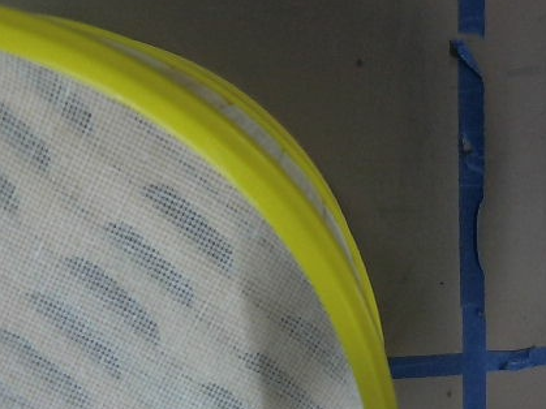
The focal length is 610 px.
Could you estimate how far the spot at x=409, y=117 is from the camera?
234 mm
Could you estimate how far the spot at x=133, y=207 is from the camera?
155 mm
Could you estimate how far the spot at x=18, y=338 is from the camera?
166 mm
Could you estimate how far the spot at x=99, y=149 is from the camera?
152 mm
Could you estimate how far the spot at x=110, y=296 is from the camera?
162 mm
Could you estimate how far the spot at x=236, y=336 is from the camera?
160 mm
